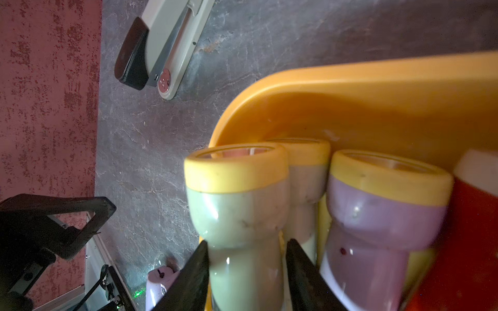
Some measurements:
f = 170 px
For the fingertips to be even with the stapler at pixel (158, 47), the arm must advance 146 millimeters.
The lateral correction needed for the stapler at pixel (158, 47) is to the left.
Aligning the fingers with the stapler at pixel (158, 47), as seen in the wrist camera, takes a vertical move of 98 millimeters up.
